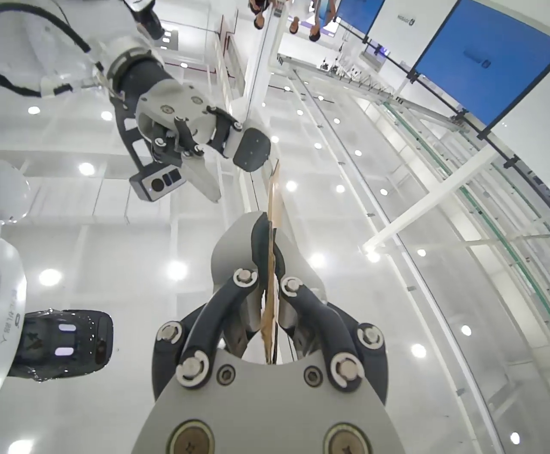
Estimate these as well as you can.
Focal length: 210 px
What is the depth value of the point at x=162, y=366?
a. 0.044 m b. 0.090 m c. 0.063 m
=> c
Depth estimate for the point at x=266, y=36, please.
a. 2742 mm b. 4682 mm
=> b
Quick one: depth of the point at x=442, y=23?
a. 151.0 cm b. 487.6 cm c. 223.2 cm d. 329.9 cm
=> c
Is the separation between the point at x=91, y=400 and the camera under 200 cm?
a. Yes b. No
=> b
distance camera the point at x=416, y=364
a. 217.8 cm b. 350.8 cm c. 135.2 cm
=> b
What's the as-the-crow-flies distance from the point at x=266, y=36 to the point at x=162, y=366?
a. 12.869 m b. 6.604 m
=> b
